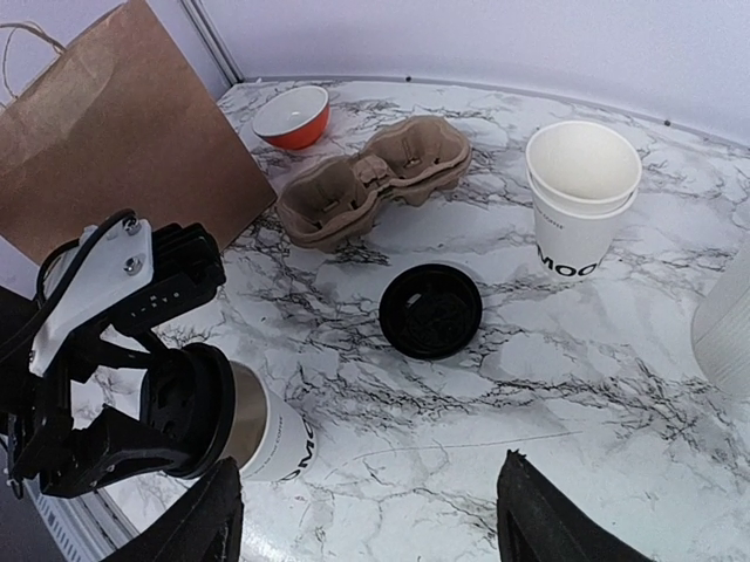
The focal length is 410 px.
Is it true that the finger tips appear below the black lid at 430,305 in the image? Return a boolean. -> True.
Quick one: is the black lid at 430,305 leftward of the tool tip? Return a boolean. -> False
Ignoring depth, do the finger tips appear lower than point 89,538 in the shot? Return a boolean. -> False.
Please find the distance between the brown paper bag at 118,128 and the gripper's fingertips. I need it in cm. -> Roughly 38.9 cm.
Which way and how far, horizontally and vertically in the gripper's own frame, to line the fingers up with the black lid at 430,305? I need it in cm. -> You'd move 6.0 cm right and 9.4 cm down.
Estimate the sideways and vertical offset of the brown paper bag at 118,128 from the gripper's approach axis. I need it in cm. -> You'd move 24.0 cm left and 7.6 cm up.
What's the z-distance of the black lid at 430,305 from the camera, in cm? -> About 36.5 cm from the camera.
